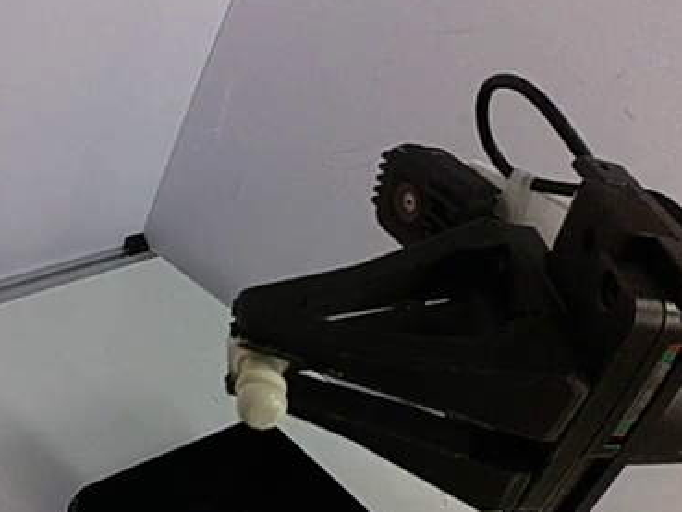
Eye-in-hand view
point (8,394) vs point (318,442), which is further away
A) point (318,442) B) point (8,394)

A

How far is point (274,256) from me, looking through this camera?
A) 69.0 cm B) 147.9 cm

A

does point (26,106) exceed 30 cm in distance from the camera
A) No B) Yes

B

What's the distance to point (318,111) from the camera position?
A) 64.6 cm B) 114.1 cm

A

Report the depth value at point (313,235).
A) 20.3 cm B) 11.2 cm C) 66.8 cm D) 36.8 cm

C

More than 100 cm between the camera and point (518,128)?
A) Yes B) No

B

